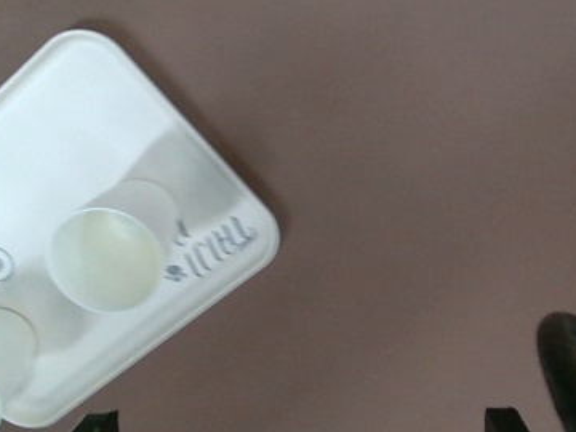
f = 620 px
Could you estimate how far the point at (428, 335) is from the camera in mm? Answer in JSON.
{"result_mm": 512}
quick q: the point at (18, 114) under 200 millimetres from the cam? Answer in JSON.
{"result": false}
Distance from camera to the point at (101, 242): does it exceed 800 millimetres? Answer in JSON.
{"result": false}
